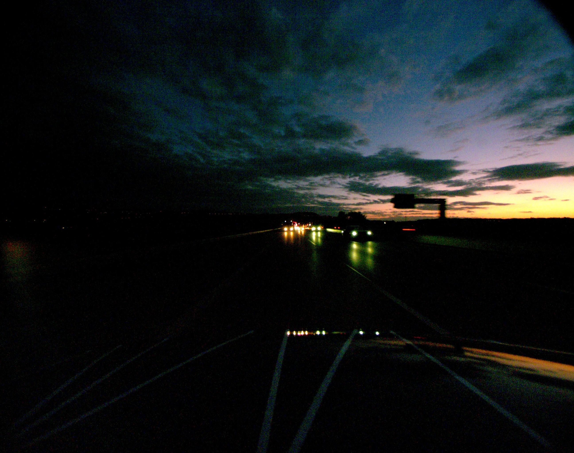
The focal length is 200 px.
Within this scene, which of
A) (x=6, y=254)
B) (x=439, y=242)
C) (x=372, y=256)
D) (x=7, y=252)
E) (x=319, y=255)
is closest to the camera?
(x=372, y=256)

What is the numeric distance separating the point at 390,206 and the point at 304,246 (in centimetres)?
3246

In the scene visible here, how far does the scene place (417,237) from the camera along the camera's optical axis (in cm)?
1598

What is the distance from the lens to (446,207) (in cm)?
4090

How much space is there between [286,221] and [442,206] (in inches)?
1573

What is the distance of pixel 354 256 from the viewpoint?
33.9 ft

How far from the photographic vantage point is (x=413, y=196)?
40578 millimetres

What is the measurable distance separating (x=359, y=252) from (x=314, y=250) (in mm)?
2870

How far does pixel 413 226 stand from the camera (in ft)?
125

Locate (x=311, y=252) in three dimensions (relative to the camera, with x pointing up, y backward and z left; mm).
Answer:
(-1470, -12500, -1464)

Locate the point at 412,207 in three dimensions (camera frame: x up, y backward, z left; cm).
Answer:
(437, -4071, -2503)

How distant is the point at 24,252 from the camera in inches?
731

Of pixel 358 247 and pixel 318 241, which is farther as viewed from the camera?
pixel 318 241

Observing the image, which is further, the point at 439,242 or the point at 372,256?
the point at 439,242

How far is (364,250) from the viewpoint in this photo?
13.0m

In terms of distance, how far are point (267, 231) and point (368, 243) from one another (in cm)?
3670

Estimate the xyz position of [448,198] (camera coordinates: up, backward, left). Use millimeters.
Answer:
(6103, -40948, -32609)

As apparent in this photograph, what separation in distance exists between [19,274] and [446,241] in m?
18.6

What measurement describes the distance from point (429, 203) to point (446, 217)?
14.2 ft

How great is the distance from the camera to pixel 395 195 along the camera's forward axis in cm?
4070

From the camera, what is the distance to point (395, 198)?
4072 centimetres

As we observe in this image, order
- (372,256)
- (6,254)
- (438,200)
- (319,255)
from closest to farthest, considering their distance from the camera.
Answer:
(372,256) < (319,255) < (6,254) < (438,200)
